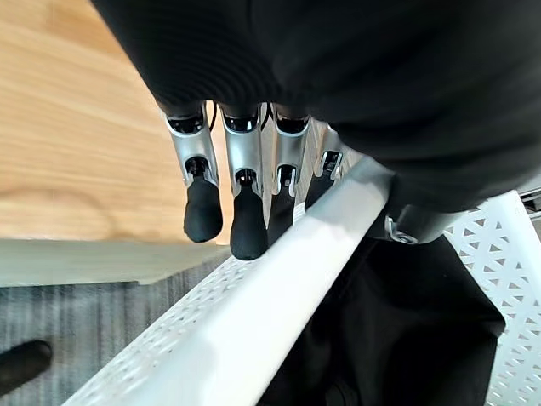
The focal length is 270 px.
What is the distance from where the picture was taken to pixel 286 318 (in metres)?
0.06

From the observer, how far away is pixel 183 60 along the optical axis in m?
0.07

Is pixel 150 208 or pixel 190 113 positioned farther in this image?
pixel 150 208

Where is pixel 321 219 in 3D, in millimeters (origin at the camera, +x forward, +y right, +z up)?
(85, 17, -5)

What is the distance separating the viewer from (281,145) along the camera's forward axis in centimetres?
12.9

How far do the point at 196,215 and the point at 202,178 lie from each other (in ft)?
0.07

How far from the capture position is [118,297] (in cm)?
58.4

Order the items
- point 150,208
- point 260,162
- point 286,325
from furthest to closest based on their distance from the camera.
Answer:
point 150,208
point 260,162
point 286,325

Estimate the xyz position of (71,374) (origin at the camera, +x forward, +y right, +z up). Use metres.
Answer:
(0.495, -0.377, -0.325)

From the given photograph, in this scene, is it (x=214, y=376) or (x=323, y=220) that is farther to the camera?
(x=323, y=220)

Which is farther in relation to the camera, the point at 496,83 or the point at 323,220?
the point at 323,220

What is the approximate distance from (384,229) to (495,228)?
94 mm

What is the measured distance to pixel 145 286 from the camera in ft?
2.05

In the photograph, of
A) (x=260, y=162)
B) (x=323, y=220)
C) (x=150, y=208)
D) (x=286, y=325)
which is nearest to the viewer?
(x=286, y=325)

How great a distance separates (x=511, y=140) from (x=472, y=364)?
0.17 metres

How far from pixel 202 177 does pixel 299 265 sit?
2.83 inches

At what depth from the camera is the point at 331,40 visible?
48 mm

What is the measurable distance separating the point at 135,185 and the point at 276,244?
222 mm

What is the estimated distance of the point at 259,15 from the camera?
0.174ft

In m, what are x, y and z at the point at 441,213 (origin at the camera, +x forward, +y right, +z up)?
(0.079, 0.051, -0.003)

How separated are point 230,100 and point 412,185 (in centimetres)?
5.7

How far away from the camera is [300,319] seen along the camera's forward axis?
68 millimetres

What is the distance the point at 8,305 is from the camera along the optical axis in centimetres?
47.6
